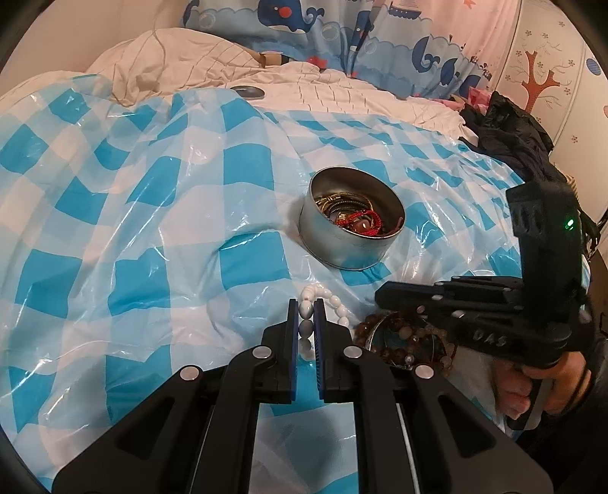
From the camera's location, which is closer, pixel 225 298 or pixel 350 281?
pixel 225 298

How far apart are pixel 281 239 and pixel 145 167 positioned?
0.564 ft

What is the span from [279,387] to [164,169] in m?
0.223

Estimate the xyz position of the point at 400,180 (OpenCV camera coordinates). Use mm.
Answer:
(148, -101, 319)

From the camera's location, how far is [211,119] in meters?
0.263

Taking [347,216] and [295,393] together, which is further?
[347,216]

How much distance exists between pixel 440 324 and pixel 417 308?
2.4 centimetres

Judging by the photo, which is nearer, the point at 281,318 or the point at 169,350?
the point at 169,350

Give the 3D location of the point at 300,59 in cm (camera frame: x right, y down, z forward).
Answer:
(-0.5, -80.7, 76.5)

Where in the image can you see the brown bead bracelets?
(407, 338)

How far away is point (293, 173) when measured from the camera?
0.258 m

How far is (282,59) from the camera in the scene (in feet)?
2.394

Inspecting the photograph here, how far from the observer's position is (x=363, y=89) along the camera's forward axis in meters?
0.750

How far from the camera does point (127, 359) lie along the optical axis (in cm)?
10.5

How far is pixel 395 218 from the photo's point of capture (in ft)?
0.736

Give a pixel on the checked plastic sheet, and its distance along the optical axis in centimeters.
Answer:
(152,236), 16.6 centimeters

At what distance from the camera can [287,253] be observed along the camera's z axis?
7.98 inches

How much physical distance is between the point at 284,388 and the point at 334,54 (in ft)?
3.755

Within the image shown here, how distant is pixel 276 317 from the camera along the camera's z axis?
0.541 feet

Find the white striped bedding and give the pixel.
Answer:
[182, 57]
